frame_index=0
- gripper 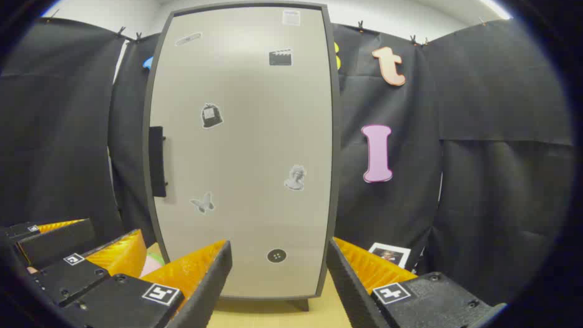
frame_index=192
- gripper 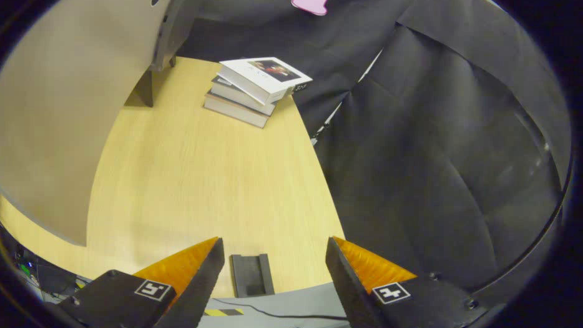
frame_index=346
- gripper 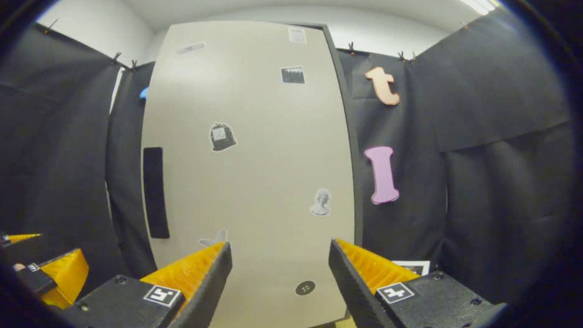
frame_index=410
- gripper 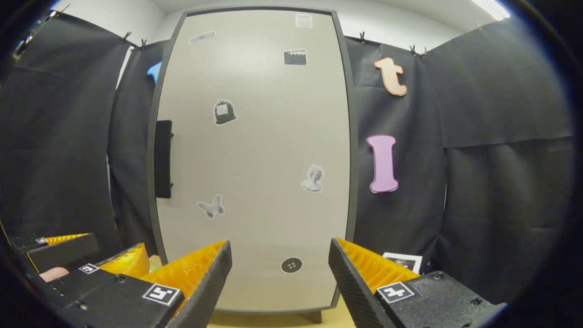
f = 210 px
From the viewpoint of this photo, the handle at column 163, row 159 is 29.1cm away.
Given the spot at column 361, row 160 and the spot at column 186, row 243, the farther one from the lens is the spot at column 361, row 160.
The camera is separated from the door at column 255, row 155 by 32.0cm.
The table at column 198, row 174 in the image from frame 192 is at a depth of 33.6cm.
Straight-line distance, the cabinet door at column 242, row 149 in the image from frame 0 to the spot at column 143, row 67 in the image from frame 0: 111.2cm.
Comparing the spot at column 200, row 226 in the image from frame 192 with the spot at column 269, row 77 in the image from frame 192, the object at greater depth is the spot at column 269, row 77 in the image from frame 192.
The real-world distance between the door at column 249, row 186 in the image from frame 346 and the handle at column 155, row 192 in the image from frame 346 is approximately 13.2cm.
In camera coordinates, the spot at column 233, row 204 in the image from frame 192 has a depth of 33.3cm.
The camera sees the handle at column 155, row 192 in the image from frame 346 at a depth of 22.3cm.
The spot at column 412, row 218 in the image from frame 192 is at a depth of 72.4cm.
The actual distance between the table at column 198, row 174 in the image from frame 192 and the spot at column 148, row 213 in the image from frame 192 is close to 12.3cm.
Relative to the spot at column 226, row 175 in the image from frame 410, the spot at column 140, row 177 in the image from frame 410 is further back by 52.5cm.
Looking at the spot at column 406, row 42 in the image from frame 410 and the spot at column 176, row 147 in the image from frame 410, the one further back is the spot at column 406, row 42 in the image from frame 410.
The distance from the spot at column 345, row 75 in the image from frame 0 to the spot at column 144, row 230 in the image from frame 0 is 149.3cm.
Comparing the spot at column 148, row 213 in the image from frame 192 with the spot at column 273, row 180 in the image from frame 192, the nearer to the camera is the spot at column 148, row 213 in the image from frame 192.
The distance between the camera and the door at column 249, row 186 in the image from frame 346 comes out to 26.3cm.
